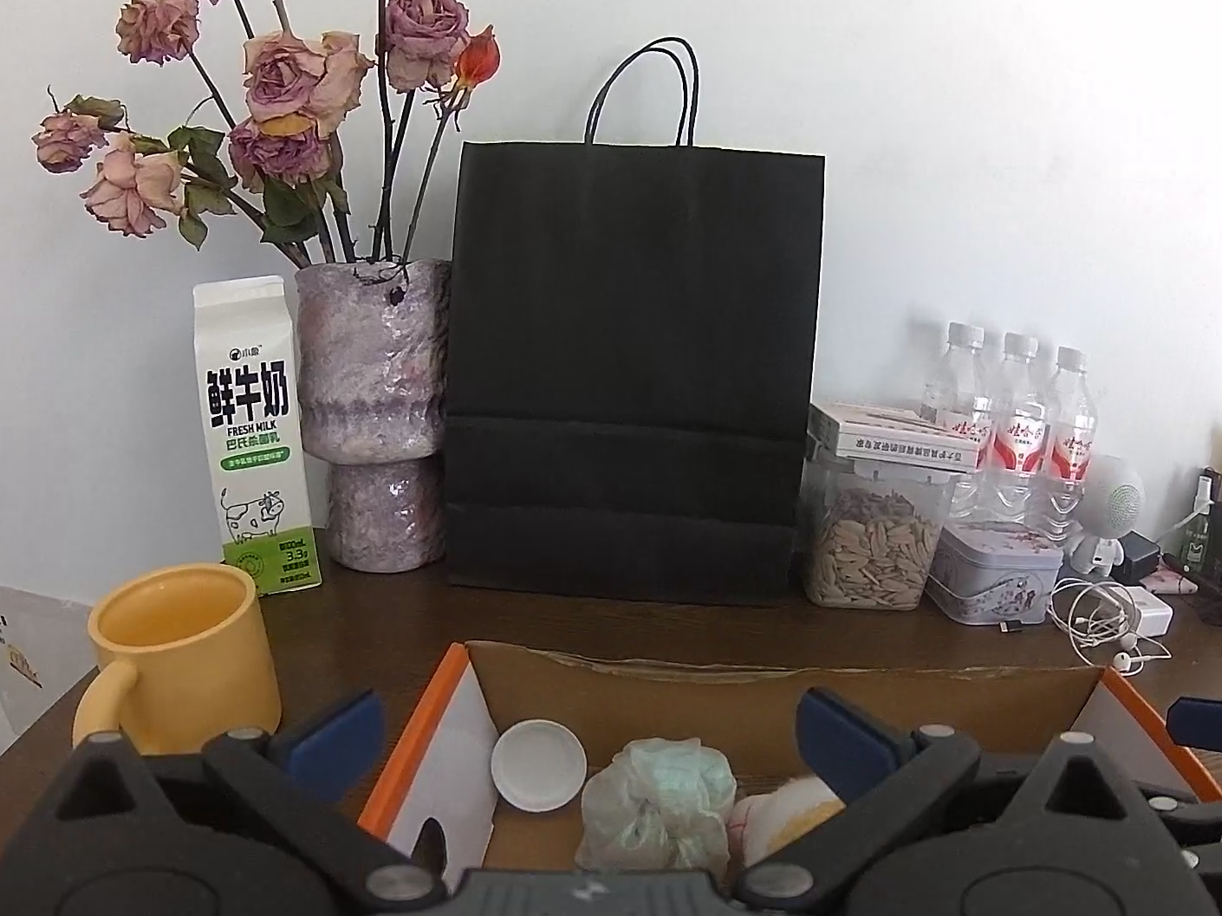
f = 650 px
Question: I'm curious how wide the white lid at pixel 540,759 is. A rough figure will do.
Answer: 4cm

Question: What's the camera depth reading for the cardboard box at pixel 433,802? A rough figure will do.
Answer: 21cm

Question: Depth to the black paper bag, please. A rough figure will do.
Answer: 41cm

